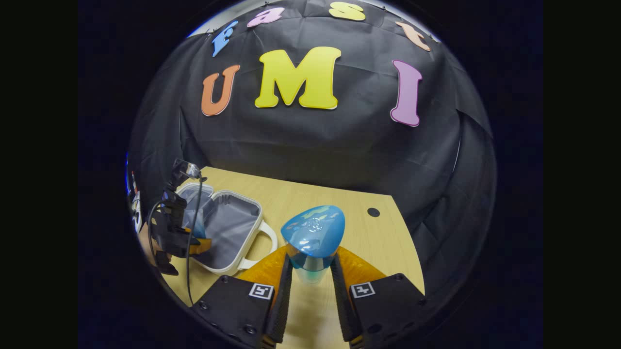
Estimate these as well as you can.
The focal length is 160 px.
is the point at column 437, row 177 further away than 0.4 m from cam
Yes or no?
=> Yes.
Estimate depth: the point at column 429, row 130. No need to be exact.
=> Its depth is about 53 cm.
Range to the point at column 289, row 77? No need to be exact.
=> It's 50 cm away.
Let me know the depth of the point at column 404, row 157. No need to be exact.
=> It's 63 cm away.
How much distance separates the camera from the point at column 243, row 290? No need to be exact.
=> Its depth is about 7 cm.
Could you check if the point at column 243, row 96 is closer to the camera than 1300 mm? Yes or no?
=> Yes.
